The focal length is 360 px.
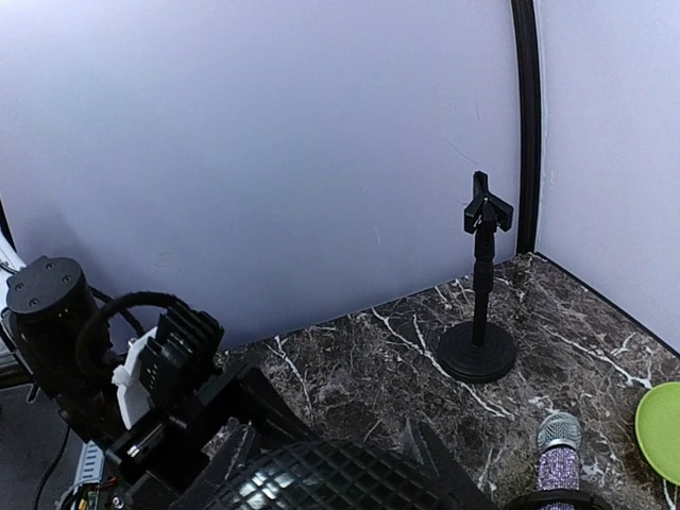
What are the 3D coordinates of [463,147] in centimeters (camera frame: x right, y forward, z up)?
(22.8, 57.5, 18.5)

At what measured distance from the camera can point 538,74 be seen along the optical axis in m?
0.518

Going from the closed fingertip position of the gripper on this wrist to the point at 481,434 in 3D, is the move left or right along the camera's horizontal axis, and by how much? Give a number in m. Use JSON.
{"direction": "right", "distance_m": 0.169}

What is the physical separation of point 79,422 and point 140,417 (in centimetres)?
19.9

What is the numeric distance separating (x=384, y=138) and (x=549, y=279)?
37.7 cm

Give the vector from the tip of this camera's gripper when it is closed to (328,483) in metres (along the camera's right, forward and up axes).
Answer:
(-0.001, -0.031, 0.006)

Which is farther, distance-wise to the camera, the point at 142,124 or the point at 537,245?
the point at 537,245

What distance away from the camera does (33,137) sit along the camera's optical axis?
1.237ft

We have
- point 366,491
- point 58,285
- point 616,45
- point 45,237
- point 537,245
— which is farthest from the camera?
point 537,245

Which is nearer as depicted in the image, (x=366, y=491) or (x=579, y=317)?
(x=366, y=491)

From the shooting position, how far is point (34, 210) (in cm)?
41.9

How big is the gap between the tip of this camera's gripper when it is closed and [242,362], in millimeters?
154

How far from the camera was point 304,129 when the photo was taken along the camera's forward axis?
49.3 cm

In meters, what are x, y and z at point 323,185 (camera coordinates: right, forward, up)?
(-0.010, 0.538, 0.105)

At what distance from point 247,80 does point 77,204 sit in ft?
0.996

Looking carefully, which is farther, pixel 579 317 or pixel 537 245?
pixel 537 245

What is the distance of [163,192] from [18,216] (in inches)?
9.79

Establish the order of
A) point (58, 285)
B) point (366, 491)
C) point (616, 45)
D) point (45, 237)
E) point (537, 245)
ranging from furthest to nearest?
point (537, 245)
point (45, 237)
point (616, 45)
point (58, 285)
point (366, 491)

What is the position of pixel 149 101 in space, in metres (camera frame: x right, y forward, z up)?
(-0.241, 0.415, 0.206)

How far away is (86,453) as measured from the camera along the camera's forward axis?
37.6 centimetres

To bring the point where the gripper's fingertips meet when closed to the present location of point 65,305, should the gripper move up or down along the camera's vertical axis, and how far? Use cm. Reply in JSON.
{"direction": "up", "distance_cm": 2.4}

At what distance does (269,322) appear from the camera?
2.007 feet

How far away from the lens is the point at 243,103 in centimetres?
45.5

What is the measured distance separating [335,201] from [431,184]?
0.171 meters

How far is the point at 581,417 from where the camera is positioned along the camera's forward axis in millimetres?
327

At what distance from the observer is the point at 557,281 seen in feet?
1.810

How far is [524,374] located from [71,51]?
2.408 feet
